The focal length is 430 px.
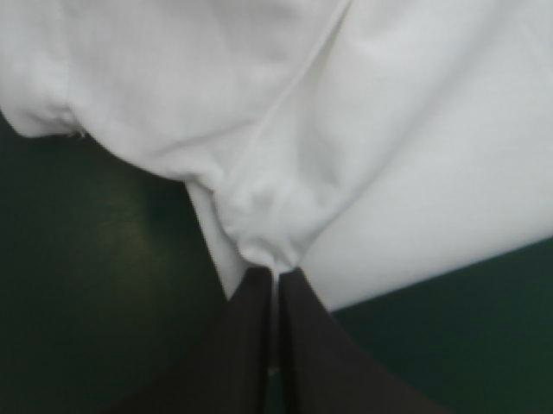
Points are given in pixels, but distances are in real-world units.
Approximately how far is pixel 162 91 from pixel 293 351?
0.274ft

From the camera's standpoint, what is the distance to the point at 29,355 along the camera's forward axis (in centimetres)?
15.2

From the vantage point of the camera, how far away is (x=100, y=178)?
139mm

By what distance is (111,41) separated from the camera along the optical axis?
12.6 cm

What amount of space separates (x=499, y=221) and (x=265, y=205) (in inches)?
2.99

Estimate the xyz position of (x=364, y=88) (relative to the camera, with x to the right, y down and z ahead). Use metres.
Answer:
(0.027, -0.029, 0.126)

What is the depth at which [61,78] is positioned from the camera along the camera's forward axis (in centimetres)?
12.4

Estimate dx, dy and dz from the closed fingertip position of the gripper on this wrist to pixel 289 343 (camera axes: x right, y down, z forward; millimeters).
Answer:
(2, 0, -34)

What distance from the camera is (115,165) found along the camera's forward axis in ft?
0.454

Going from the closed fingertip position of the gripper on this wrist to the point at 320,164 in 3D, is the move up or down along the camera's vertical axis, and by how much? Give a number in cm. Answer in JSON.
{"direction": "up", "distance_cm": 3.8}

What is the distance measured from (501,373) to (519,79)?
0.098m

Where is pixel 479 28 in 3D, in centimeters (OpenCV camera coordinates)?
(6.3, -4.8, 13.1)

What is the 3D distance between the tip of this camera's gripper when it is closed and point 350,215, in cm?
3.5

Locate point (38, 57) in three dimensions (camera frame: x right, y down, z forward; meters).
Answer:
(-0.067, -0.037, 0.123)

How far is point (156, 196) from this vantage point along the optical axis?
140 millimetres

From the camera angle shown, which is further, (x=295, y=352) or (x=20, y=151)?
(x=20, y=151)

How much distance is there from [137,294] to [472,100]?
127 millimetres

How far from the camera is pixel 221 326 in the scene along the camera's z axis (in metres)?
0.085

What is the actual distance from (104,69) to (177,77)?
2.1 centimetres

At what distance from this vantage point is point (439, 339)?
14.6 centimetres

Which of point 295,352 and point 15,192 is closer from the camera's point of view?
point 295,352

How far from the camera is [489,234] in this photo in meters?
0.138

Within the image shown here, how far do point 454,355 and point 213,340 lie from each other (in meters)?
0.103

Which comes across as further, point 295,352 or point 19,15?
point 19,15

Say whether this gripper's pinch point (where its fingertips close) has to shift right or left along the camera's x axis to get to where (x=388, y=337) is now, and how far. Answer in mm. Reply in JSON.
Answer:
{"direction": "right", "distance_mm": 37}
